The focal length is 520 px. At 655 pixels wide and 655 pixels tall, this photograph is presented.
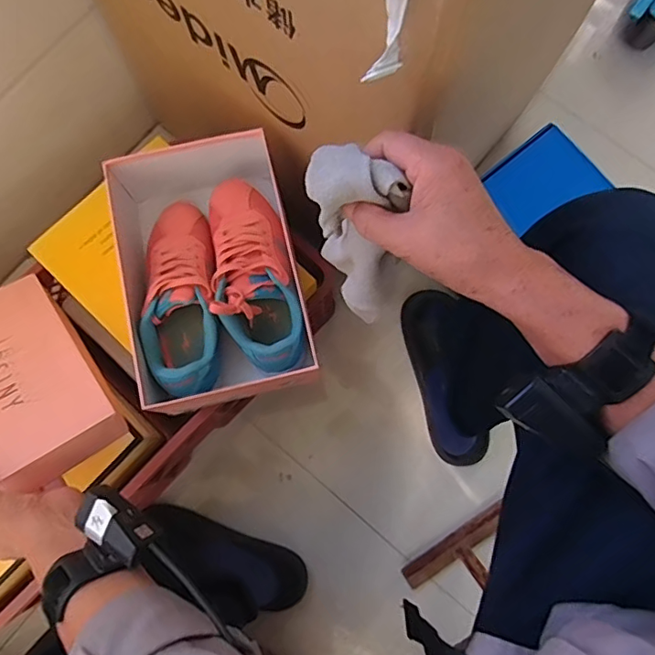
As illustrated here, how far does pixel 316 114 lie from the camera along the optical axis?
0.496 metres

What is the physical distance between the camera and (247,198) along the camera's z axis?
1.978 feet

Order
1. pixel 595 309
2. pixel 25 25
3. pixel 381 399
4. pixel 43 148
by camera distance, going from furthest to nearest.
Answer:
pixel 381 399 → pixel 43 148 → pixel 25 25 → pixel 595 309

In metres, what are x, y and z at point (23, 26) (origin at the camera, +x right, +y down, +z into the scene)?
(-0.424, -0.419, 0.724)

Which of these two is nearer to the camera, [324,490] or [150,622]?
[150,622]

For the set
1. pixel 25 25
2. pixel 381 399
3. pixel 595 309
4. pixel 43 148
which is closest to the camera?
pixel 595 309

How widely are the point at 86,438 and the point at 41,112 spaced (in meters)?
0.535

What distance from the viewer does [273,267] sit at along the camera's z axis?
21.89 inches

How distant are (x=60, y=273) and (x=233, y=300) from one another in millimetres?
271

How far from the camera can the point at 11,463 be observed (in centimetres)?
50.2

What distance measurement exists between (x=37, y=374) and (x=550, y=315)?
0.536 m

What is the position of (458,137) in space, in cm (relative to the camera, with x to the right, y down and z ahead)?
(22.3, -32.3, 88.3)

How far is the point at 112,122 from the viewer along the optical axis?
2.849ft

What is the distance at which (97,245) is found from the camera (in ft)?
2.205

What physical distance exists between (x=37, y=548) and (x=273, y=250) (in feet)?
1.160

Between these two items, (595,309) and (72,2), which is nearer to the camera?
(595,309)

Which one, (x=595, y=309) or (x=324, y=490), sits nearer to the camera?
(x=595, y=309)

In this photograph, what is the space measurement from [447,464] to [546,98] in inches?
25.92

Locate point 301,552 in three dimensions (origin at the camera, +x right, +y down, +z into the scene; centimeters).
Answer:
(-4.0, 34.2, 78.8)

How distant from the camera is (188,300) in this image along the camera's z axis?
546mm

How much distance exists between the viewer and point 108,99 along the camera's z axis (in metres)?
0.850

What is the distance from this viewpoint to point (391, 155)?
333 mm

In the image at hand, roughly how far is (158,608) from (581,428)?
11.84 inches
